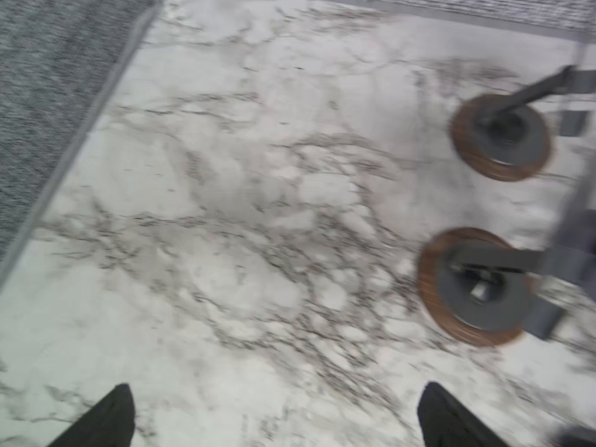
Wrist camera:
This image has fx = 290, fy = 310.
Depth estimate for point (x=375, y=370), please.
0.234 m from the camera.
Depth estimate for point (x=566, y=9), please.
0.382 m from the camera.
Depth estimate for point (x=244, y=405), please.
0.222 m from the camera.
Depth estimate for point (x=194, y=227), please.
0.273 m from the camera.
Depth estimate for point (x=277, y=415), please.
0.220 m from the camera.
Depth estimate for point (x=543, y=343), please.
0.245 m from the camera.
